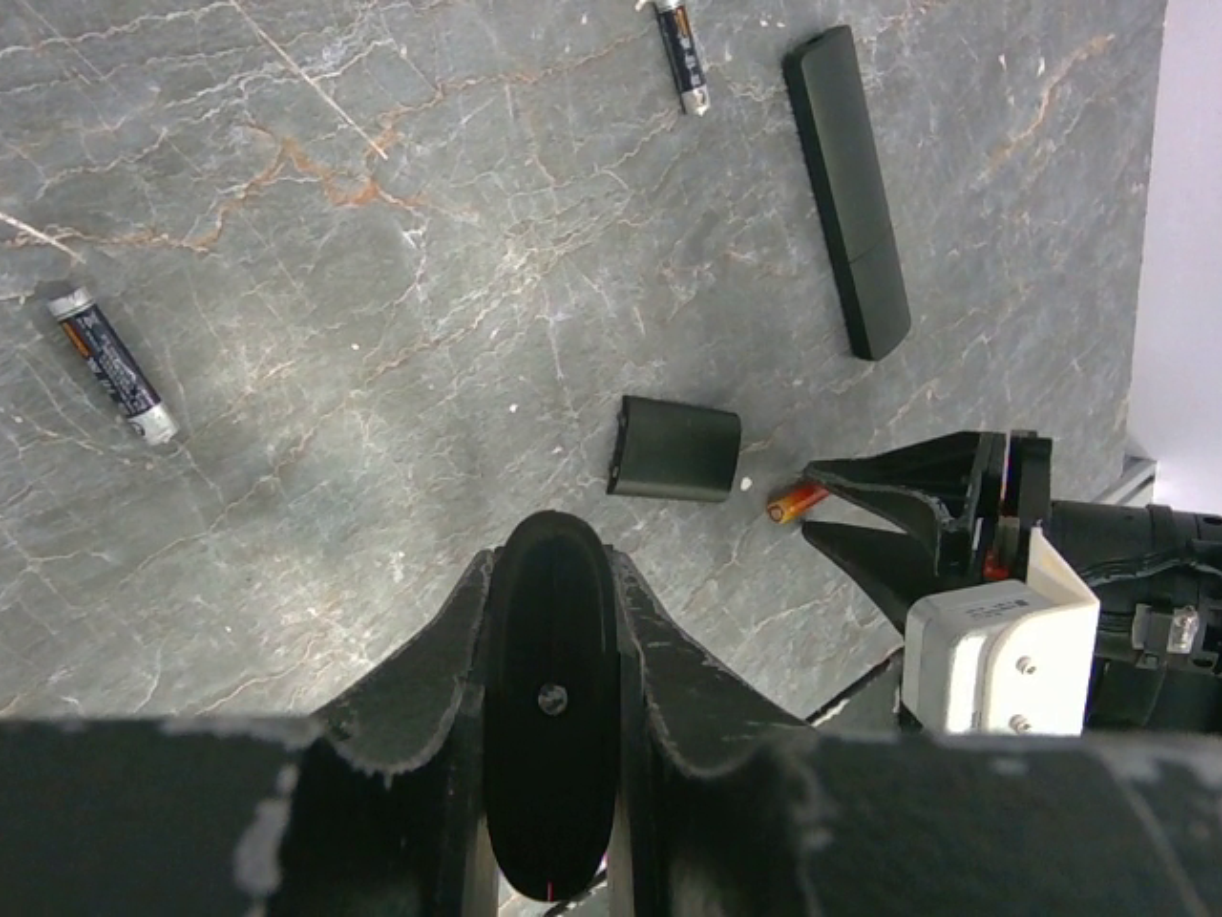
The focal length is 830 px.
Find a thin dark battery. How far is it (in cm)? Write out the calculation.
Position in the image: (79, 314)
Edges: (65, 295), (165, 441)
Apparent size = √((165 − 65)² + (441 − 295)²) = 177 px
Actual size ≈ 4.2 cm
Distance from the camera = focal length × actual size ÷ apparent size = 830 × 4.2 ÷ 177 = 19.7 cm
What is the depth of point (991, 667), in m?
0.23
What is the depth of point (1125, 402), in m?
0.66
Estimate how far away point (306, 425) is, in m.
0.25
